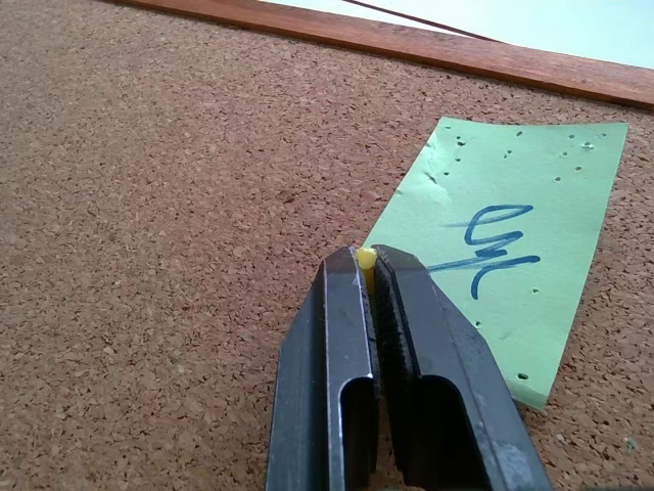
(1) Please compute the straight-line distance between point (129,187) and point (589,104). Answer in cm. No need to be exact.
Solution: 16 centimetres.
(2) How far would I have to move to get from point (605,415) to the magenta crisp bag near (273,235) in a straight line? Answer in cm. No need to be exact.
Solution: Not visible.
(3) Can you see the green note?
Solution: Yes.
(4) Find the distance between point (212,360) and the camera. Answer in cm. No need to be exact.
Solution: 10 centimetres.
